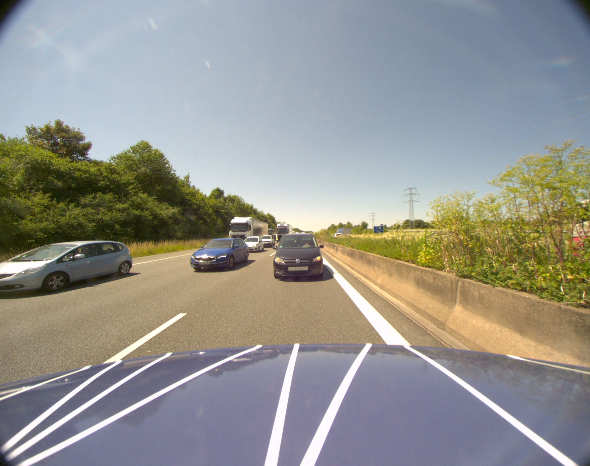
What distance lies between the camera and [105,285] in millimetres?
7742

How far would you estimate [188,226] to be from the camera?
32114 millimetres

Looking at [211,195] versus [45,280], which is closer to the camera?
[45,280]

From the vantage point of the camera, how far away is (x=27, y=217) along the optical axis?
14.4m

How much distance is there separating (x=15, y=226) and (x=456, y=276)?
21.8 metres

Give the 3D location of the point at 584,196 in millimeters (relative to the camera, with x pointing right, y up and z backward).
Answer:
(2831, 356, -2060)

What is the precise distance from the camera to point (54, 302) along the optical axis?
578 centimetres

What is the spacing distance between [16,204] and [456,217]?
20.6 meters

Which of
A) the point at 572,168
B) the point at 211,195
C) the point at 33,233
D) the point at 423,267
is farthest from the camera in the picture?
the point at 211,195

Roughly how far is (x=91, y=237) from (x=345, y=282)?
2151 cm

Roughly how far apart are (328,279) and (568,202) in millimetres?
6291

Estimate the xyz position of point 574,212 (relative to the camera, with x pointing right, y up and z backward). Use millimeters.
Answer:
(2837, 206, -2131)

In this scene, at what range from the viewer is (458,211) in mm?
3619

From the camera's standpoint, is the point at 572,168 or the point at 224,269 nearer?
the point at 572,168

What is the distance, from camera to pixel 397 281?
5253 millimetres

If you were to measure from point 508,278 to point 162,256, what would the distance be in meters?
20.9

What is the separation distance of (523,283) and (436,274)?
1612 mm

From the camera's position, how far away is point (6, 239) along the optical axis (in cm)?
1197

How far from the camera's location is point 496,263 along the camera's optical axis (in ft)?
9.76

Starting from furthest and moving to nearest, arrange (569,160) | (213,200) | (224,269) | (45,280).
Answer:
(213,200) → (224,269) → (45,280) → (569,160)

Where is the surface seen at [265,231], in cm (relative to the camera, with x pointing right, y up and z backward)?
(-543, 21, -3883)

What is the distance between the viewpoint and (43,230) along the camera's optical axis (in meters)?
14.4

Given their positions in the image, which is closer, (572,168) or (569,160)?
(572,168)
